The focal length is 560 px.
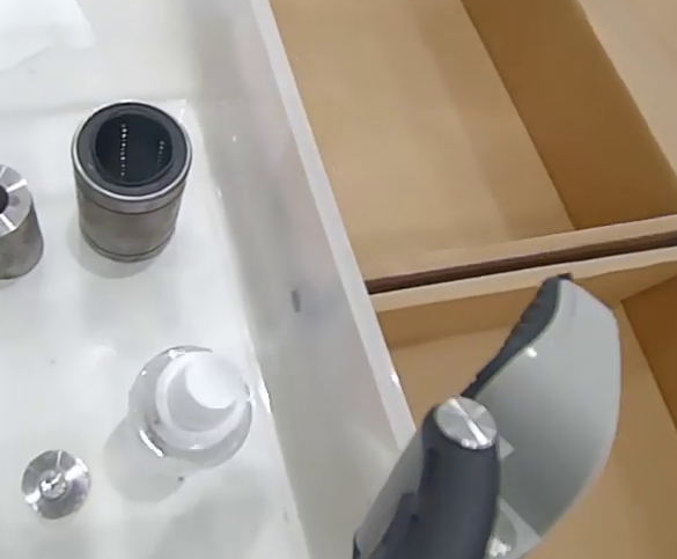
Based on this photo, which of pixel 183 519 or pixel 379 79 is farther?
pixel 379 79

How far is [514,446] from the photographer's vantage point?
9.7 centimetres

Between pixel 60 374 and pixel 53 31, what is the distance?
0.553 feet

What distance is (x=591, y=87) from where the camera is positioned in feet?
1.175

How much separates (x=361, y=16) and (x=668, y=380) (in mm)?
289

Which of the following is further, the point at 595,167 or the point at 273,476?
the point at 595,167

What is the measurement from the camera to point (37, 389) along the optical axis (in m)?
0.238

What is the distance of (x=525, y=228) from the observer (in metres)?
0.368

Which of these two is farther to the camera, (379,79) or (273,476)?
(379,79)

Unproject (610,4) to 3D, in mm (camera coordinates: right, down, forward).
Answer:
(181, -186, 414)

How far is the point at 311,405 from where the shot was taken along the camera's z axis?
0.243 meters

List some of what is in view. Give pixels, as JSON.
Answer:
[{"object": "small disc", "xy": [56, 482]}, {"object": "bearing", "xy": [133, 181]}]

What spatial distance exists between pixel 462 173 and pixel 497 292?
5.04 inches

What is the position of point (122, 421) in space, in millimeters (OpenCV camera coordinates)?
(-102, 69, 248)

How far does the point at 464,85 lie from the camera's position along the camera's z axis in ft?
1.301

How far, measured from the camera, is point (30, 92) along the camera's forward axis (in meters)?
0.269

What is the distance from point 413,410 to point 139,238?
0.163 metres

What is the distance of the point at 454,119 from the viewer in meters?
0.382
